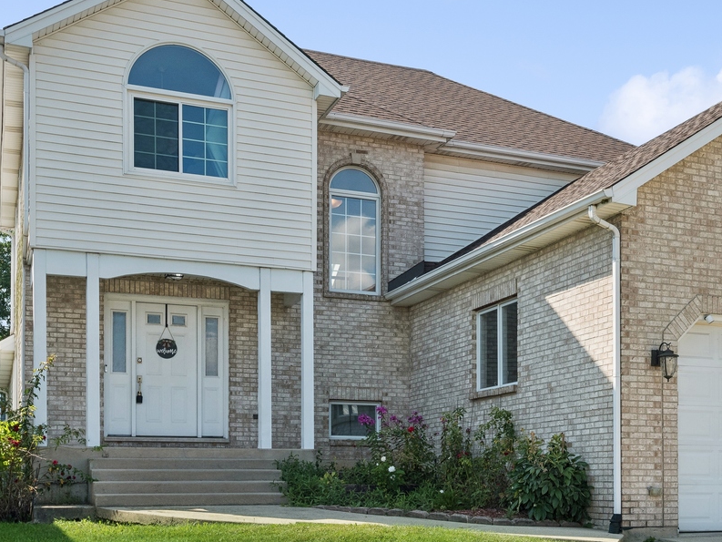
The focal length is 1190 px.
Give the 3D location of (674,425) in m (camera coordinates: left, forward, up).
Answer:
(-3.43, 12.84, -1.70)

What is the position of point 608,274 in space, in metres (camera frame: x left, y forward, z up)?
(-2.73, 12.97, -0.04)

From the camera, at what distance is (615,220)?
12.9m

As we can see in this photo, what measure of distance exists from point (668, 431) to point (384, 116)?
318 inches

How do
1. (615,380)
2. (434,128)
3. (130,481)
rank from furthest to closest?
(434,128)
(130,481)
(615,380)

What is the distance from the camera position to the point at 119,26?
661 inches

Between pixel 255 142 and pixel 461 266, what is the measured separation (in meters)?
3.49

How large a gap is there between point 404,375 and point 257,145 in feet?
14.6

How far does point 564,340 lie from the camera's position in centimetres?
1386

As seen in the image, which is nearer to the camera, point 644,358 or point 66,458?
point 644,358

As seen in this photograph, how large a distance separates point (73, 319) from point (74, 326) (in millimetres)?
101

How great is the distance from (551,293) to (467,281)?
2728mm

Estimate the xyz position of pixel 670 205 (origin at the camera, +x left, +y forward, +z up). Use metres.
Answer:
(-3.46, 13.08, 0.73)

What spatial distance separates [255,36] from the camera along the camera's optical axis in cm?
1734

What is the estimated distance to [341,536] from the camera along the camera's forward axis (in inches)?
419

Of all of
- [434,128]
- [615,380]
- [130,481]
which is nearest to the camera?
[615,380]

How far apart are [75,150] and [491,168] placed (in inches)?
281

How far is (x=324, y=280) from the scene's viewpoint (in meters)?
18.8

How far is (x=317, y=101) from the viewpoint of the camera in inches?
698

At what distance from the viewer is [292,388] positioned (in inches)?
713

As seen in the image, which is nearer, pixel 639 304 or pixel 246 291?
pixel 639 304

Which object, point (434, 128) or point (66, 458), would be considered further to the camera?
point (434, 128)

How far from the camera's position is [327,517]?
1313 centimetres
